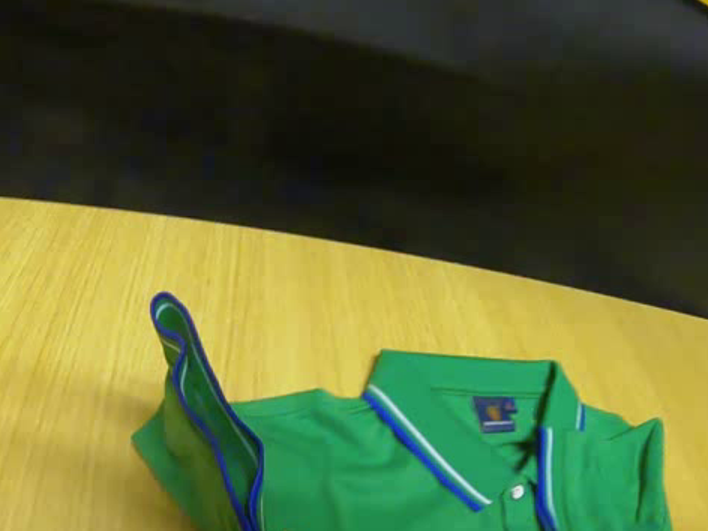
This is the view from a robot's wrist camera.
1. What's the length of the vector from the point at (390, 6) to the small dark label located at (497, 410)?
Looks like 268 mm.
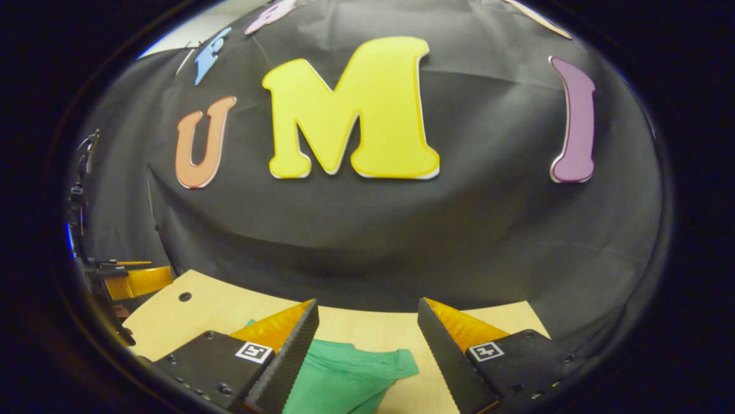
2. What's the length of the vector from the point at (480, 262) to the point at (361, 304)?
Looks like 294 mm.
